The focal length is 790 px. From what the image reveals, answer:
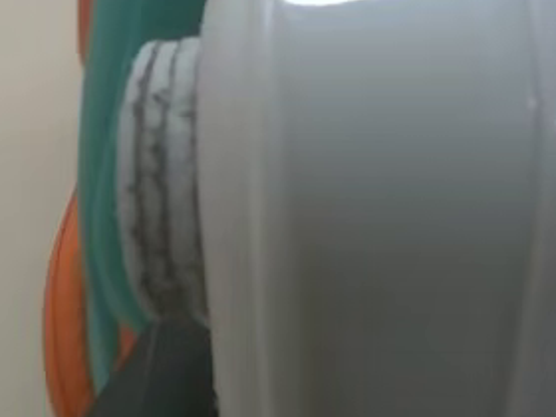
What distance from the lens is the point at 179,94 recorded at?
6.3cm

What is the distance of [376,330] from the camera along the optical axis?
6.1 cm

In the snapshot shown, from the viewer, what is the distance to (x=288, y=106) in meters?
0.057

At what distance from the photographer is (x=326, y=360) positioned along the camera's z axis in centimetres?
6.1

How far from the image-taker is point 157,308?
6.5 cm

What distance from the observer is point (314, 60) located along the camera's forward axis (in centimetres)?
5.8
